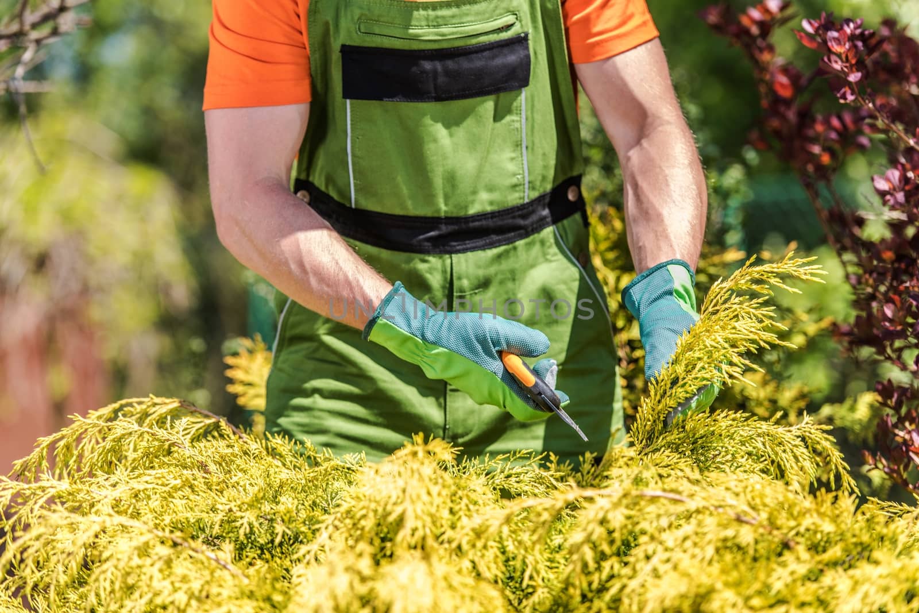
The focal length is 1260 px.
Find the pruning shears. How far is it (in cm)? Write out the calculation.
Position in the image: (537, 389)
Edges: (502, 351), (586, 439)
Size in pixels = √((586 - 502)² + (439 - 351)²) = 122 px
Physical size ≈ 14.4 cm
Distance from the camera = focal length × physical size / size in pixels = 1260 × 14.4 / 122 = 148.7 cm
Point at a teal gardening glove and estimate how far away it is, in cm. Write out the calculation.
Position in the image: (463, 350)
Edges: (375, 312), (566, 396)
Size in pixels = √((566 - 375)² + (396 - 312)²) = 209 px
Physical size ≈ 25.2 cm
Distance from the camera = focal length × physical size / size in pixels = 1260 × 25.2 / 209 = 151.9 cm
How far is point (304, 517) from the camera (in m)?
1.331
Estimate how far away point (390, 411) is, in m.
1.755
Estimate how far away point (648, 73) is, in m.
1.730
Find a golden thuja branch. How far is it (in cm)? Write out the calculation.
Position in the image: (721, 339)
Edges: (633, 438), (797, 258)
Size in pixels = √((797 - 633)² + (438 - 258)²) = 244 px
Physical size ≈ 26.7 cm
Distance from the camera = focal length × physical size / size in pixels = 1260 × 26.7 / 244 = 137.9 cm
